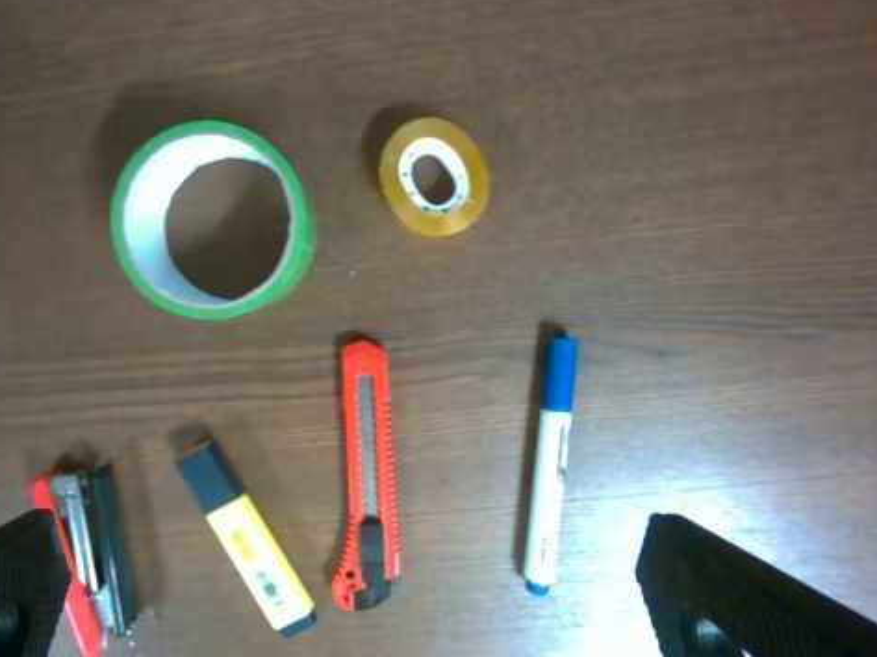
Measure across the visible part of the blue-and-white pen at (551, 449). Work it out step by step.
Physical size ≈ 13.9 cm
Edge pixels: (538, 594), (562, 336)
Size in pixels = √((562 - 538)² + (594 - 336)²) = 259 px
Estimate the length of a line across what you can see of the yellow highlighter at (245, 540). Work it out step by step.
Physical size ≈ 2.6 cm
Edge pixels: (226, 552), (267, 527)
Size in pixels = √((267 - 226)² + (552 - 527)²) = 48 px
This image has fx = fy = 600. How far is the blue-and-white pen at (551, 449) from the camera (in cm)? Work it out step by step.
Distance = focal length · physical size / size in pixels = 600 · 13.9 / 259 = 32.2 cm
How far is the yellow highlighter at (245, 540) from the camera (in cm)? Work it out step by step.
Distance = focal length · physical size / size in pixels = 600 · 2.6 / 48 = 32.5 cm
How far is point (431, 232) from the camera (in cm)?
30.3
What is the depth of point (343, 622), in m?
0.339
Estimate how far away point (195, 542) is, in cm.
33.9
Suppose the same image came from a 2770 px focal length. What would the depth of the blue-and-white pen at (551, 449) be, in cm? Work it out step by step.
Distance = focal length · physical size / size in pixels = 2770 · 13.9 / 259 = 148.7 cm
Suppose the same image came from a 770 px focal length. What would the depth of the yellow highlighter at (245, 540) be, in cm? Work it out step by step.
Distance = focal length · physical size / size in pixels = 770 · 2.6 / 48 = 41.7 cm
